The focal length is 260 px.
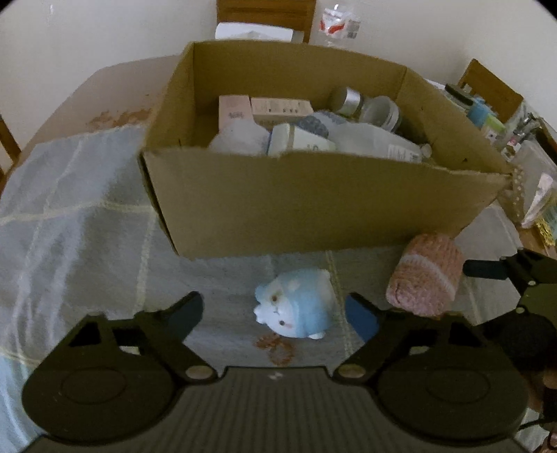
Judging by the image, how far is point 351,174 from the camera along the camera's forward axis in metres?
0.130

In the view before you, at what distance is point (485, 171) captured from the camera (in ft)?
0.624

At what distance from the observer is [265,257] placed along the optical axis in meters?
0.203

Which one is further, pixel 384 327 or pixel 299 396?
pixel 384 327

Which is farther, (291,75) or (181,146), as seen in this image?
(291,75)

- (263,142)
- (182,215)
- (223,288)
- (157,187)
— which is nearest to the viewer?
(157,187)

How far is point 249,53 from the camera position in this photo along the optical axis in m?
0.243

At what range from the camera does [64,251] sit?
17.4 cm

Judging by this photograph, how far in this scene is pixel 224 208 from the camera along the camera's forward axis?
0.144m

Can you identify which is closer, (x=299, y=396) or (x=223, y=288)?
(x=299, y=396)

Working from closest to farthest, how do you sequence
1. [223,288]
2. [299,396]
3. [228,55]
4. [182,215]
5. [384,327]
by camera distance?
[299,396]
[384,327]
[182,215]
[223,288]
[228,55]

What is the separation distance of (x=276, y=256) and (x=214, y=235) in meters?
0.057

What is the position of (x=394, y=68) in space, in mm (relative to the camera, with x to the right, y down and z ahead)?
(158, -221, 269)

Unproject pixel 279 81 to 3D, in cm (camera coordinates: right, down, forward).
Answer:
(0.3, -18.7, 28.1)

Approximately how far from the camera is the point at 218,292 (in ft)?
0.598

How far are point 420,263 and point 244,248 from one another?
0.441 ft

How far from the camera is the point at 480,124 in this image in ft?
1.328

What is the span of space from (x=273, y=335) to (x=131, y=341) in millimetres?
107

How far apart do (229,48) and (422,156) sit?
23.8cm

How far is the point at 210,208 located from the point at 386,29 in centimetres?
124.8

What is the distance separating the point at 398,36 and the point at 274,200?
126.8 centimetres

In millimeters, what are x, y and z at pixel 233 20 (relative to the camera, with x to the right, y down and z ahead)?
(-162, -806, 725)

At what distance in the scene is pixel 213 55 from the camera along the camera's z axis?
235 mm
